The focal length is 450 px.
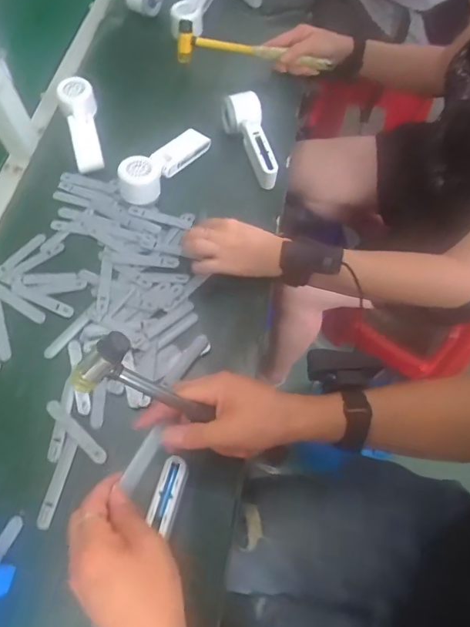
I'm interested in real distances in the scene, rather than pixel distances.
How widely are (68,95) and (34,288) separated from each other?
329 millimetres

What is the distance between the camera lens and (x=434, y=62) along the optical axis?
0.781 metres

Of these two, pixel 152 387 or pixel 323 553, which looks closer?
pixel 152 387

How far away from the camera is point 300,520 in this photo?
1.914 feet

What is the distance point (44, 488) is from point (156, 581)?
220 millimetres

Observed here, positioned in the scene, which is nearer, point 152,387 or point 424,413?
point 152,387

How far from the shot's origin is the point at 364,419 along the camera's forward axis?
442mm

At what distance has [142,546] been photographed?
0.346 meters

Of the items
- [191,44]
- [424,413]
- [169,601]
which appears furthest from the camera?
[191,44]

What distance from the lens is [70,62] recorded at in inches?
49.55

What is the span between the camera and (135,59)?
3.065 ft

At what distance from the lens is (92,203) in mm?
642

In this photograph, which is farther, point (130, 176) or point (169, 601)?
point (130, 176)

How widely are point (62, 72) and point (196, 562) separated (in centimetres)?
134.5

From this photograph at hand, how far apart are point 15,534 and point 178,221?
1.385 feet

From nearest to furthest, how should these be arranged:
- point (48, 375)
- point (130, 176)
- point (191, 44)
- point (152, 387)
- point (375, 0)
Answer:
point (152, 387) < point (48, 375) < point (130, 176) < point (191, 44) < point (375, 0)

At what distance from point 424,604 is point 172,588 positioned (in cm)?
37.3

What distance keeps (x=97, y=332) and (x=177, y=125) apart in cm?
76.9

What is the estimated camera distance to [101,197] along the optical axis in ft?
2.113

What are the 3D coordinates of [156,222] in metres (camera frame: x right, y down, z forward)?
(-0.111, -0.129, 0.620)

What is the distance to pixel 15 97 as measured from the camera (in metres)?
0.618

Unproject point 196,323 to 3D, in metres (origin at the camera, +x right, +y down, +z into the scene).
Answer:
(-0.051, 0.012, 0.568)

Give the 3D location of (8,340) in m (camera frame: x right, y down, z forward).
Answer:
(-0.288, 0.033, 0.551)
